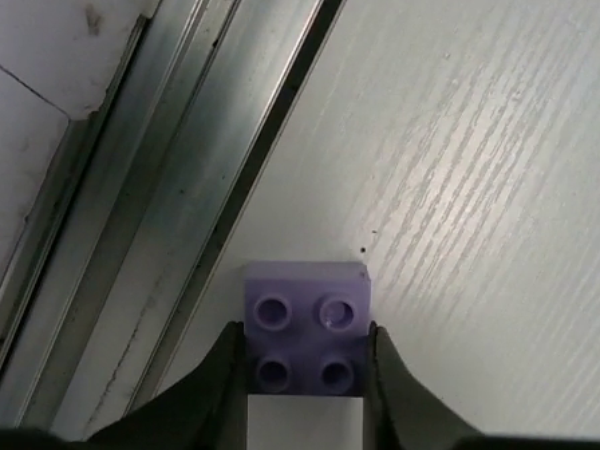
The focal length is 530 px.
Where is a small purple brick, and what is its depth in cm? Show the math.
Location: (306, 307)
Edges: (244, 327), (368, 329)
Size in the image = sqrt((368 - 244)**2 + (329 - 327)**2) = 124 px
Real size ~ 3.1 cm
Distance from the camera = focal length * real size / size in the image = 530 * 3.1 / 124 = 13.2 cm
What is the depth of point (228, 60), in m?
0.136
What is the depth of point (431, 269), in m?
0.151
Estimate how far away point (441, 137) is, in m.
0.142
